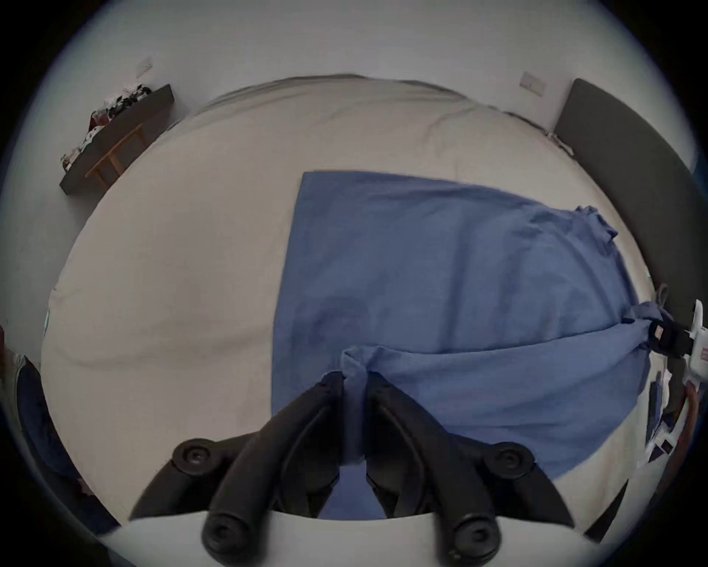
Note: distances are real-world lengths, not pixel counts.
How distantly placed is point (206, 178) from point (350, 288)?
0.923 ft

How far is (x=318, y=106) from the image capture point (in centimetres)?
37.0

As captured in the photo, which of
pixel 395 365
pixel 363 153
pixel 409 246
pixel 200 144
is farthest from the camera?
pixel 200 144

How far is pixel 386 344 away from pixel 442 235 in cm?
12.1

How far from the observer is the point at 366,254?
6.81 inches

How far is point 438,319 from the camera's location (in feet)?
0.493

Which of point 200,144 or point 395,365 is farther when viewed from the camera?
point 200,144

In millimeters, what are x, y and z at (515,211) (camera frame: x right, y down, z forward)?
(222, -100, 222)

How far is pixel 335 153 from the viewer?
254 millimetres

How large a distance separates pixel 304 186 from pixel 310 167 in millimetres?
42

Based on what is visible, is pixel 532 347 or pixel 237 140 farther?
pixel 237 140

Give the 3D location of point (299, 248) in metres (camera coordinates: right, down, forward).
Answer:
(-0.047, -0.031, 0.175)

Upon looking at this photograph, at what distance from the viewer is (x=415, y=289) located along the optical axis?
16.1cm

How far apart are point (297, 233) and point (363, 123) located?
29.5 cm

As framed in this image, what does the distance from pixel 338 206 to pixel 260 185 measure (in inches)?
4.31

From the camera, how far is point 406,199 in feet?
0.695

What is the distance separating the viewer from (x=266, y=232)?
0.185 metres

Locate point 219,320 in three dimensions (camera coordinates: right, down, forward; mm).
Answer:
(-108, 29, 145)

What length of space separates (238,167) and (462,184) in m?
0.317

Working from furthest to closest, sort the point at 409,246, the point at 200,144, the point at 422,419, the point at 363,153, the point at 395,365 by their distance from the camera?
the point at 200,144
the point at 363,153
the point at 409,246
the point at 395,365
the point at 422,419

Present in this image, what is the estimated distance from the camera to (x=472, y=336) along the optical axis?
0.144m

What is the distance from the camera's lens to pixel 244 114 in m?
0.382

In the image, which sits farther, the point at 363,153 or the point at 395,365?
the point at 363,153
